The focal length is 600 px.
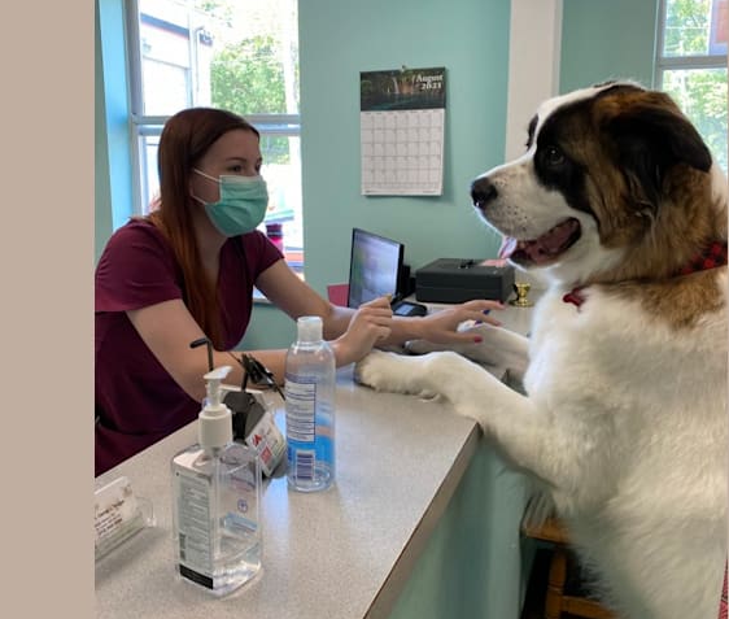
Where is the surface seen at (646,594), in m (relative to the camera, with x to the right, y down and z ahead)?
(0.49, 0.50, 1.04)

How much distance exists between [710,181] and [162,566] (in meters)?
1.02

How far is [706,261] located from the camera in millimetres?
1003

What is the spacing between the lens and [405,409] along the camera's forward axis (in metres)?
1.10

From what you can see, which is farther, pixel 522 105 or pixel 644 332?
pixel 522 105

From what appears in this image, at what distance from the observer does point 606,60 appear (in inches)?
105

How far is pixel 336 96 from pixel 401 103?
0.39m

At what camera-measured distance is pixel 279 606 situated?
1.99ft

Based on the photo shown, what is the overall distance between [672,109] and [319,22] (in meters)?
2.59

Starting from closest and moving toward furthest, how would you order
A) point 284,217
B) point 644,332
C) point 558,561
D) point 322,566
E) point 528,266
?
point 322,566
point 644,332
point 528,266
point 558,561
point 284,217

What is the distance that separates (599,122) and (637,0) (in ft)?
6.45

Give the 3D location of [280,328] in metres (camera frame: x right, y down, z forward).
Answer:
(-0.49, 0.11, 3.65)

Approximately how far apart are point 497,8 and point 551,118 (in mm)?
1983

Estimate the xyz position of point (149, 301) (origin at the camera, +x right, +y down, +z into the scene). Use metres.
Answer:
(-0.43, -0.02, 1.25)

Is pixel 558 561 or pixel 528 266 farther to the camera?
pixel 558 561

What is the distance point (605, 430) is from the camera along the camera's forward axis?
1.04 m

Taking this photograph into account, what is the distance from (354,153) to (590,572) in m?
2.52

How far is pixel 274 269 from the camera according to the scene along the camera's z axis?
1.68 meters

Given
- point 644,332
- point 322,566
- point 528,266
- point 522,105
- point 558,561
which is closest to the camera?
point 322,566

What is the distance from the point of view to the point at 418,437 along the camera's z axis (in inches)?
38.5

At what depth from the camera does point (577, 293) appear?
114 cm

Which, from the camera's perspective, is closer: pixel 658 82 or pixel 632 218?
pixel 632 218

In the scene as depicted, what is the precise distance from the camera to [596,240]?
3.68 ft
